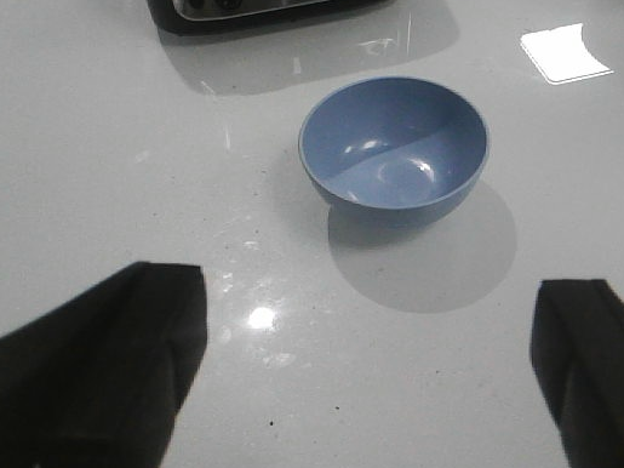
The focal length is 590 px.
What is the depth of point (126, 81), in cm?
56.6
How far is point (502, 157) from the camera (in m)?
0.480
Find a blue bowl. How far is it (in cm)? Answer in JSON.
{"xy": [395, 147], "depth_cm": 47.9}
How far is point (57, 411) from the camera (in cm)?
7.2
